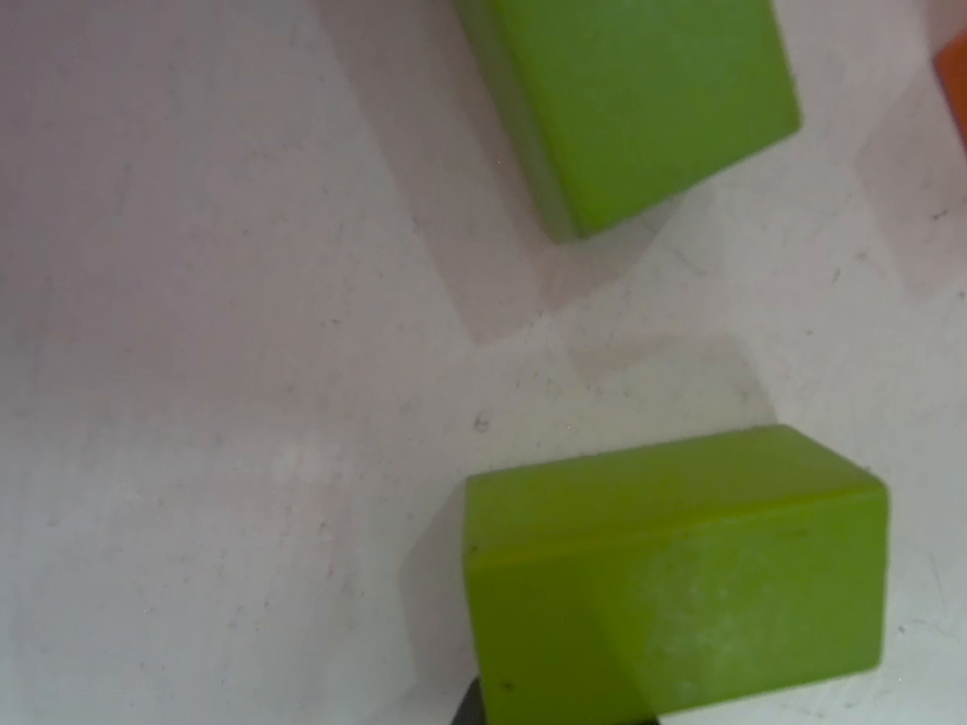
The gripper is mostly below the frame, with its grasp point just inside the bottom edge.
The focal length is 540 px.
Report fingertip-to-green block at [675, 575] range. Round it. Answer: 4 cm
